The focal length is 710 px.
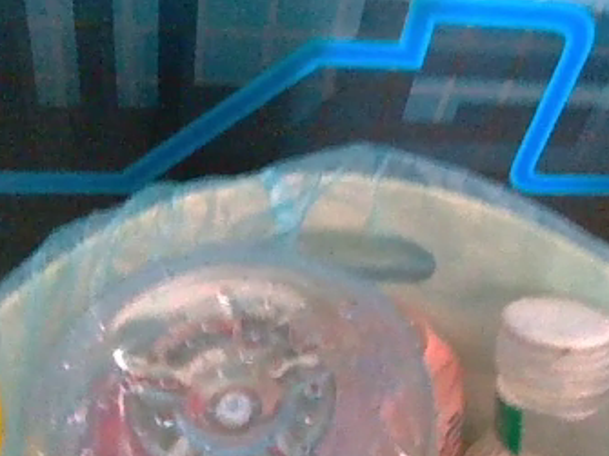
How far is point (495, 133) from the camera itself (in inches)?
17.94

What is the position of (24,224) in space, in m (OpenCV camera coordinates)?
(-0.183, -0.003, 0.465)

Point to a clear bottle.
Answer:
(226,409)

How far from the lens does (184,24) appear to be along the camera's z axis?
14.37 inches

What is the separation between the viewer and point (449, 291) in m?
0.30

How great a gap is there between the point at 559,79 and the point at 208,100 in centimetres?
21.5

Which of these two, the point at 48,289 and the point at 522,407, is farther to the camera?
the point at 522,407

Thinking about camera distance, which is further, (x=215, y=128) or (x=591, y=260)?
(x=215, y=128)

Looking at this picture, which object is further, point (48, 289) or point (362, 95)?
point (362, 95)

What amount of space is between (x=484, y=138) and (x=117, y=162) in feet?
0.77

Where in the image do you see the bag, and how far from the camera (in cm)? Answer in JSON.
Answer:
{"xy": [328, 197], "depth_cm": 26.7}

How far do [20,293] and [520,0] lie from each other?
11.88 inches

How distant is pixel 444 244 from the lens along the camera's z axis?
11.20 inches

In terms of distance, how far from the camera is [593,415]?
0.25 meters

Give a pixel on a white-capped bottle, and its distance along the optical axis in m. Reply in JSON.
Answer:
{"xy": [553, 364], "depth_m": 0.238}

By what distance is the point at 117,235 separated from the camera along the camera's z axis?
0.23m

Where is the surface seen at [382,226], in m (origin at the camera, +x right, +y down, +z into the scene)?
(0.031, -0.001, 0.285)

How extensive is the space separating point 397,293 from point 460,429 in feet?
0.20

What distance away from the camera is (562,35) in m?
0.40

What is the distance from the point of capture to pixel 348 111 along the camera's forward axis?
0.43 m
